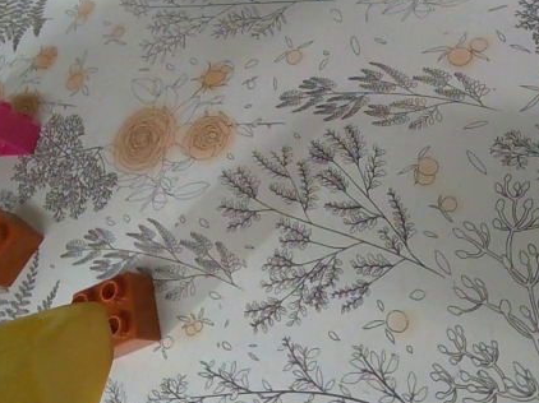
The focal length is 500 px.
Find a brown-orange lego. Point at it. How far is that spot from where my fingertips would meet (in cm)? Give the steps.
Where the fingertips would meet: at (333, 325), depth ≈ 9.3 cm
Brown-orange lego: at (125, 295), depth ≈ 22.7 cm
Ahead = object depth - fingertip depth = 22.7 - 9.3 = 13.4 cm
Right of the fingertips ≈ -9.3 cm
Down from the fingertips ≈ 3.7 cm
Distance = √(ahead² + right² + down²) = √(13.4² + (-9.3)² + 3.7²) = 16.7 cm
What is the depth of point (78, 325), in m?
0.083
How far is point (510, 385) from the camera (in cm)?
18.6
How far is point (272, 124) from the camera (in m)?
0.265
